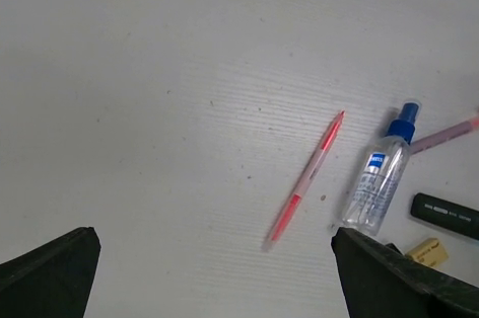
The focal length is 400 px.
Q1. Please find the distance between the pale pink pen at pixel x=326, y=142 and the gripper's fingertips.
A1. Roughly 23.7 cm.

